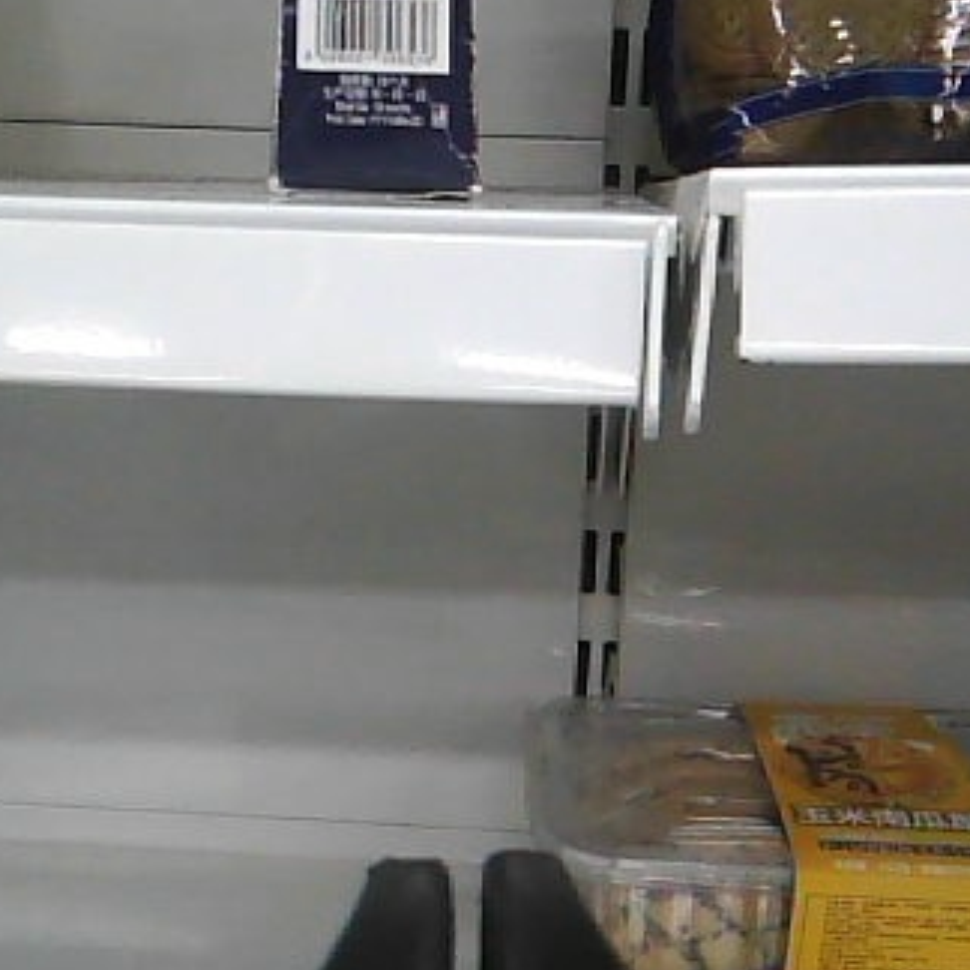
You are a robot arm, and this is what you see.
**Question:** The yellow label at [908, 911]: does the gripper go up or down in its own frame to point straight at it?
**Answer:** Down

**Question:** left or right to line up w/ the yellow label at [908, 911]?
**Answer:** Right

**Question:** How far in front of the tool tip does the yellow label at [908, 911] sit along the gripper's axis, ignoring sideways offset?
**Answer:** 12.0 inches

